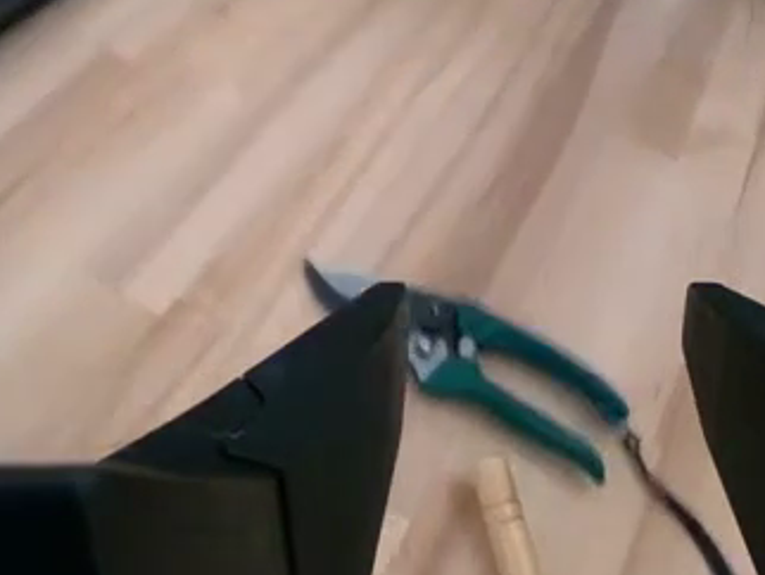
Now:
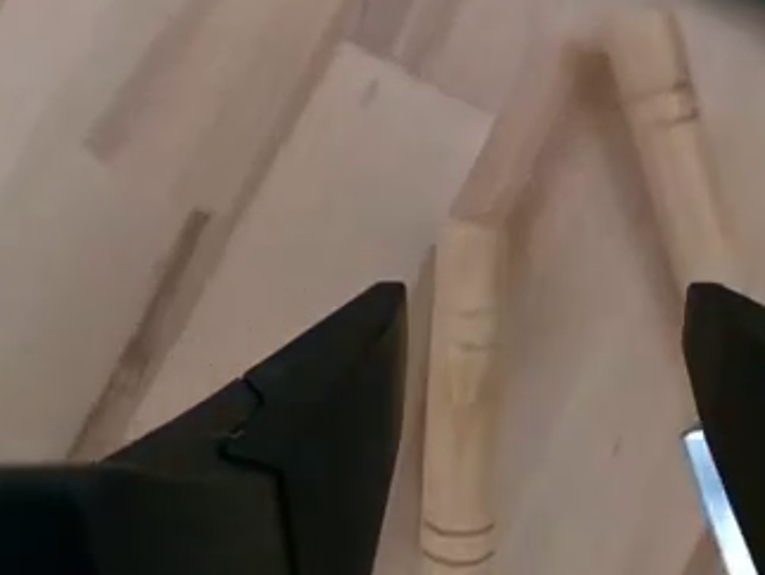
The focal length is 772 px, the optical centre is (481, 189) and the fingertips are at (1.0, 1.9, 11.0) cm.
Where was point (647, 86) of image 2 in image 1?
[495, 500]
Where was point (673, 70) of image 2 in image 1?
[508, 490]
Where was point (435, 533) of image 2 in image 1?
out of view
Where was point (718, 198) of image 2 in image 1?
[536, 569]
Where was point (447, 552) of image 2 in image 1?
out of view
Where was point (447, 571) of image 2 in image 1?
out of view
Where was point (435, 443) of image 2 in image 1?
out of view
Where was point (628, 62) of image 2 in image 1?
[484, 486]
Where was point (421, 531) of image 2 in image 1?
out of view
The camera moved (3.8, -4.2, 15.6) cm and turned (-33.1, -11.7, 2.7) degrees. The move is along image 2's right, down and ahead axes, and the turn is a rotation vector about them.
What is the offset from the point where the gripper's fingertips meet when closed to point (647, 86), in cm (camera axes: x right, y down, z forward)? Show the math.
In image 1: (495, 500)
Lens distortion: too large to triangulate
Depth ≈ 17.0 cm
Right of the camera = (x - centre x) × depth / focal length = (647 - 481) × 17.0 / 772 = 3.7 cm
Down from the camera = (y - centre y) × depth / focal length = (86 - 189) × 17.0 / 772 = -2.3 cm
Offset = (right, down, depth) - fingertips = (3.7, -2.3, 17.0) - (1.0, 1.9, 11.0) = (2.7, -4.2, 6.0) cm
Between the fingers? no
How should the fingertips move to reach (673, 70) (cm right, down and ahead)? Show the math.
In image 1: (508, 490)
Lens distortion: too large to triangulate
Depth ≈ 16.9 cm
Right of the camera = (x - centre x) × depth / focal length = (673 - 481) × 16.9 / 772 = 4.2 cm
Down from the camera = (y - centre y) × depth / focal length = (70 - 189) × 16.9 / 772 = -2.6 cm
Offset = (right, down, depth) - fingertips = (4.2, -2.6, 16.9) - (1.0, 1.9, 11.0) = (3.2, -4.5, 5.9) cm
Between the fingers? no
